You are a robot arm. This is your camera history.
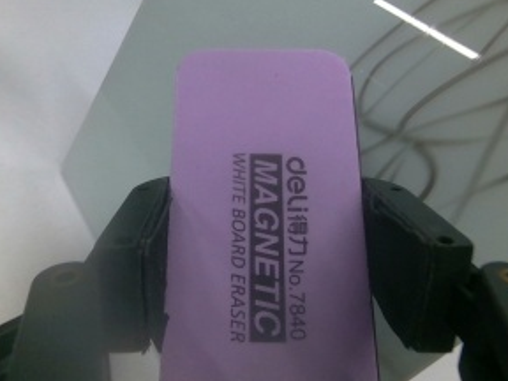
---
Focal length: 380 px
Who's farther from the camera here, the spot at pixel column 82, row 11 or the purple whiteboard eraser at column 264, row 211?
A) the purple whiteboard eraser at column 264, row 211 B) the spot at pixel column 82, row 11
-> B)
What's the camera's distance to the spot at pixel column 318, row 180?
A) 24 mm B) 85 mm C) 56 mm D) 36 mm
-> B)
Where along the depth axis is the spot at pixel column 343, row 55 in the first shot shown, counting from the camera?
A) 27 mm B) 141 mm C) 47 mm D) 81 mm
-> B)
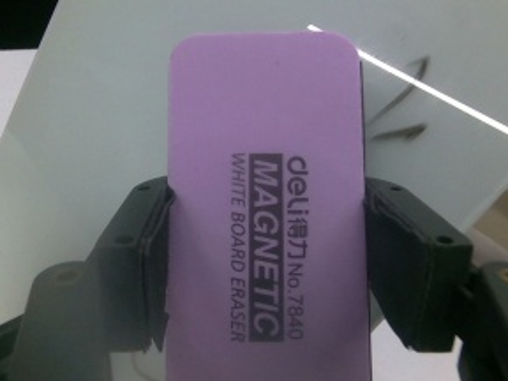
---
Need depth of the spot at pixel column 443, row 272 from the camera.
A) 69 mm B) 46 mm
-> A)
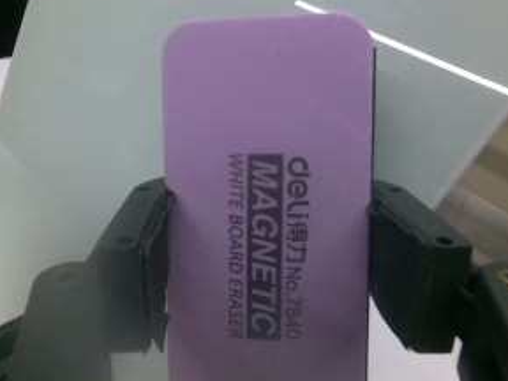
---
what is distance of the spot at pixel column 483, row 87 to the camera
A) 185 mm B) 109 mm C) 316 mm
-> B)
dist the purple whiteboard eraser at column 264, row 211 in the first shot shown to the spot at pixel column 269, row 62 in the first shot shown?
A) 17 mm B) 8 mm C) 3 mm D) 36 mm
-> D)
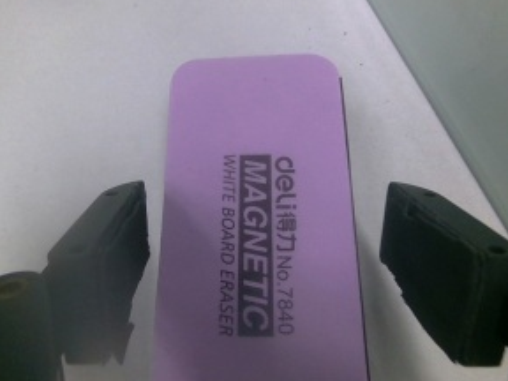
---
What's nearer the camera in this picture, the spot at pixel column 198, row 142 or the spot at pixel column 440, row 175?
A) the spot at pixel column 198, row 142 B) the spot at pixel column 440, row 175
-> A)
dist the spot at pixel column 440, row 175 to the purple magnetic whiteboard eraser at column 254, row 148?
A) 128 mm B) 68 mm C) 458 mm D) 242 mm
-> B)
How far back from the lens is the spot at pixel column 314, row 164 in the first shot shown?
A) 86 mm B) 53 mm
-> A)
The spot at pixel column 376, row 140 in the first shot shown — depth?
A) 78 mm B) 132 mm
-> B)
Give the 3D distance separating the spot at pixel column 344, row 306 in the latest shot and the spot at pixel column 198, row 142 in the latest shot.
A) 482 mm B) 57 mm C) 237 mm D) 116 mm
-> B)
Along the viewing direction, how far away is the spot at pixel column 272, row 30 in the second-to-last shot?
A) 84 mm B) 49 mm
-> A)
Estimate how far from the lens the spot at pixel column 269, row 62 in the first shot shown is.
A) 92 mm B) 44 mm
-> A)
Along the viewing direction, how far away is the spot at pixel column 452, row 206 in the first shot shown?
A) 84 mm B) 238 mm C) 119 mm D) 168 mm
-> C)
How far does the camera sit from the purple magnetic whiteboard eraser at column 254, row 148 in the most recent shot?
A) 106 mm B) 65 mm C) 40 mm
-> A)
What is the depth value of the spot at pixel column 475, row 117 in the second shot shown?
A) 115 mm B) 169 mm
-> A)
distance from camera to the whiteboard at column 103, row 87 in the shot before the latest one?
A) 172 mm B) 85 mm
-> A)
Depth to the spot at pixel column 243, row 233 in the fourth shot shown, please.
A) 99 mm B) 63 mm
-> A)
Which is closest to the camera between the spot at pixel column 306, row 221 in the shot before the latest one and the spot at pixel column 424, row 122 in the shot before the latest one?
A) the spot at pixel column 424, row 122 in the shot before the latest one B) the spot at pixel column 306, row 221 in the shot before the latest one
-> B)
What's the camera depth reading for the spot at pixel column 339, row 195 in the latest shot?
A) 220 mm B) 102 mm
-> B)
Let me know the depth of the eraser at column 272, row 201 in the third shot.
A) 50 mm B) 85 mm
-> B)
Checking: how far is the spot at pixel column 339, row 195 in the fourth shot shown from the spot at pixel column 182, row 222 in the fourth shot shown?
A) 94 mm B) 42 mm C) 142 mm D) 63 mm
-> B)
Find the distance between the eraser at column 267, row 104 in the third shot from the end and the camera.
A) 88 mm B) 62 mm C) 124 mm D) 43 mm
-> A)
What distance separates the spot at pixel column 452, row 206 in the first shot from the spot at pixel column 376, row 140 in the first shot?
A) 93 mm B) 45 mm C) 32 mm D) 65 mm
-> C)
